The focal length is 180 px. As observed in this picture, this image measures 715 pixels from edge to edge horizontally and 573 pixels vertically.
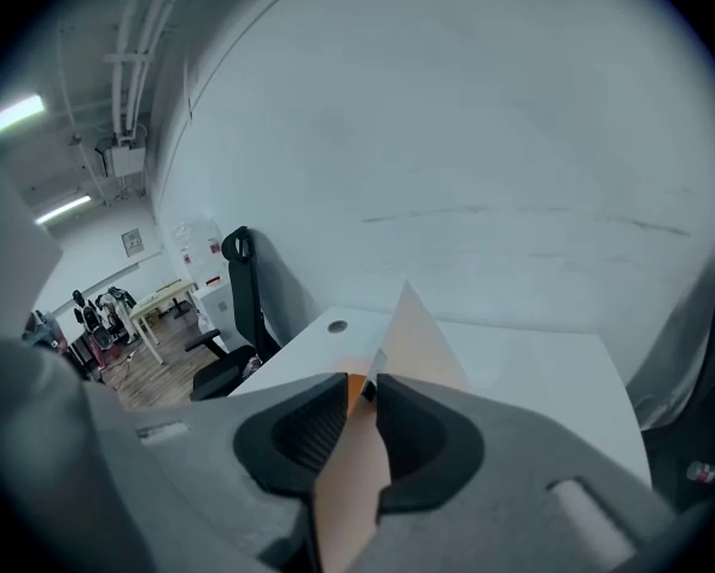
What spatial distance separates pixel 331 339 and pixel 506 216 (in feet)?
1.87

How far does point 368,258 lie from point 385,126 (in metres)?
0.37

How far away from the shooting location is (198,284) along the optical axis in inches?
41.07

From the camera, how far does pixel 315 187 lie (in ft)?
1.78

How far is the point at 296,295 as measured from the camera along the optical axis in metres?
0.86

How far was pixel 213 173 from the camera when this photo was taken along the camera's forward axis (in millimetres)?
825

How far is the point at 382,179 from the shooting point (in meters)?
0.43

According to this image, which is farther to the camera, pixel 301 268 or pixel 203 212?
pixel 203 212

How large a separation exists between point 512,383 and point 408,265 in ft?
1.27

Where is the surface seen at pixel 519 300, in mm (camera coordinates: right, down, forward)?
(420, 39, 374)

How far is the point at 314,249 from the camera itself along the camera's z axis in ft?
2.19

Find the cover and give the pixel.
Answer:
[417,334]

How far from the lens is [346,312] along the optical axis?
2.177 ft

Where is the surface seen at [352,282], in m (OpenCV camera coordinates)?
(-0.019, -0.015, 0.642)

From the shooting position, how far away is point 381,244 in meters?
0.52

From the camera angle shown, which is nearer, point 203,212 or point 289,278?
point 289,278

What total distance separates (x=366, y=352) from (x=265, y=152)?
0.81 m

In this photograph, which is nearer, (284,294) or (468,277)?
(468,277)
